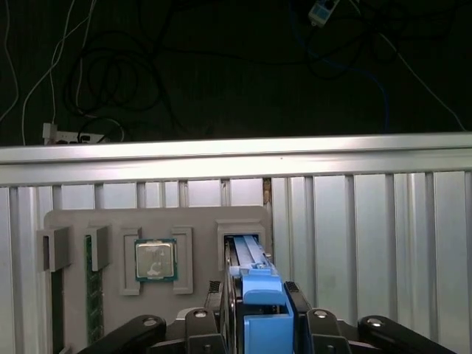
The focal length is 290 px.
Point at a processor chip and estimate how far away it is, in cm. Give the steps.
Position in the image: (155, 259)
Edge pixels: (155, 239), (156, 280)
Size in the image = √((156 − 155)² + (280 − 239)²) = 41 px
Real size ≈ 3.6 cm
Depth = focal length × real size / size in the image = 290 × 3.6 / 41 = 25.5 cm
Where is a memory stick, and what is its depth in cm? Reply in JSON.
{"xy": [90, 287], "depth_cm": 24.3}
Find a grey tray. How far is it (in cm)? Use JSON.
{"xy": [198, 222], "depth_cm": 26.9}
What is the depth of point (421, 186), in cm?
28.3
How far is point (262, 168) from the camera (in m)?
0.279
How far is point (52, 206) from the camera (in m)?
0.272
